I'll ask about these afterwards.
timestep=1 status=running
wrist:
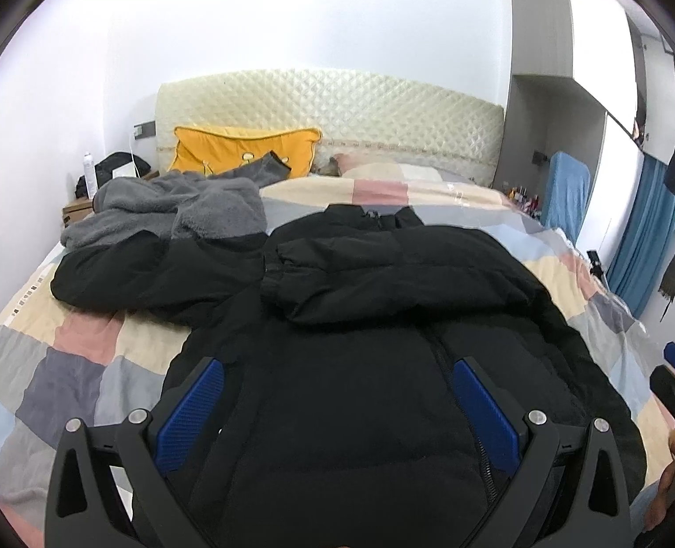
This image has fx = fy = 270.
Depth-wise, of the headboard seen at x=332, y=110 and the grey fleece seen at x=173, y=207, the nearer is the grey fleece.
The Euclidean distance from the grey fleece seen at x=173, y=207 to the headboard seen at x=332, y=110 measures 0.827 m.
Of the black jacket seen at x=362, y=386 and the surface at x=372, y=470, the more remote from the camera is the black jacket seen at x=362, y=386.
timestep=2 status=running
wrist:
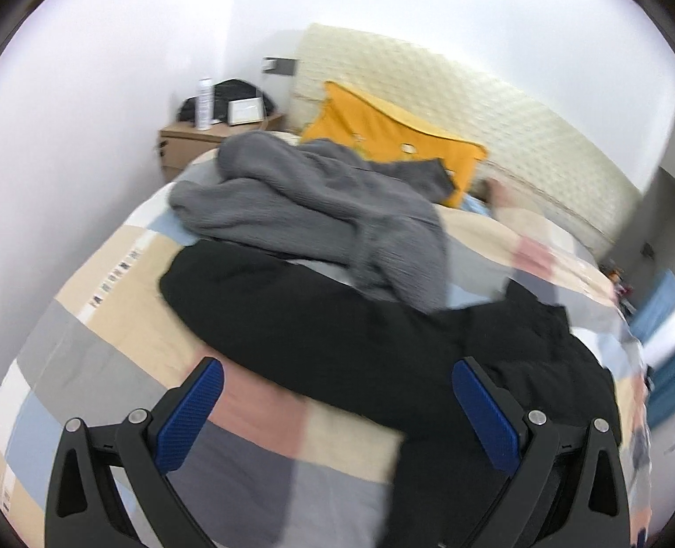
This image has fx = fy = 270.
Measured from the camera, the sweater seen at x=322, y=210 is 0.518 m away.
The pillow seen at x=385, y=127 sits 0.837 m from the camera.
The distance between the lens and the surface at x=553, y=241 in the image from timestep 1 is 0.697 m.
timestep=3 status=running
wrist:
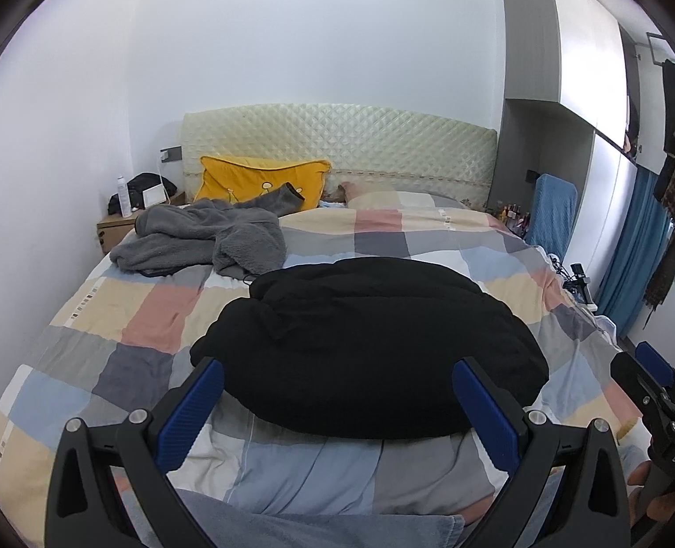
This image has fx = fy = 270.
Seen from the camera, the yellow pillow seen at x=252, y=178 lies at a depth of 1.176 m.
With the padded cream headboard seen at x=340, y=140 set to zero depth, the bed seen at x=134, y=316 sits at -0.720 m.
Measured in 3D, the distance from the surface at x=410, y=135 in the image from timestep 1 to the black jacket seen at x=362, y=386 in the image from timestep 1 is 1.207 m.
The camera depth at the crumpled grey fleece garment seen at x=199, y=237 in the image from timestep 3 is 0.762 m.
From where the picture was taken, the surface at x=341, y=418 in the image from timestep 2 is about 0.310 m away.
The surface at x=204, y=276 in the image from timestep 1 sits 0.351 m from the camera.
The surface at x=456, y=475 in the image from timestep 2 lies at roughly 0.248 m from the camera.
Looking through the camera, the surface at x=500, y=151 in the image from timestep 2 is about 0.862 m away.
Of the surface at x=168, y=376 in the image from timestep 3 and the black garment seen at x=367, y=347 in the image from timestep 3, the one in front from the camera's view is the black garment seen at x=367, y=347 in the image from timestep 3.
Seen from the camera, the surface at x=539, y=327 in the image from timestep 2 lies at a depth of 0.431 m.
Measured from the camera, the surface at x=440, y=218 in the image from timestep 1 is 0.725 m away.
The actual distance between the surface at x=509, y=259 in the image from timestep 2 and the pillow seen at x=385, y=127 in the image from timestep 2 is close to 0.595 m.
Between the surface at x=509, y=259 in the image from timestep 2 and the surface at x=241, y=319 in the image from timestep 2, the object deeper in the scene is the surface at x=509, y=259 in the image from timestep 2.
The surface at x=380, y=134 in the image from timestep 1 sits 1.106 m from the camera.
